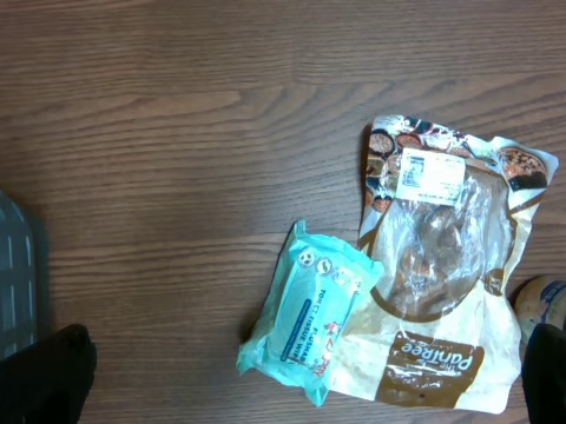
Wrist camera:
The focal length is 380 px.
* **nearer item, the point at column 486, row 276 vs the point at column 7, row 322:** The point at column 7, row 322
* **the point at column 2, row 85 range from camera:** 31.9 cm
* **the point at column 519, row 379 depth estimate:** 32.0 cm
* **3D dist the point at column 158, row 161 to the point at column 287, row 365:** 19.2 cm
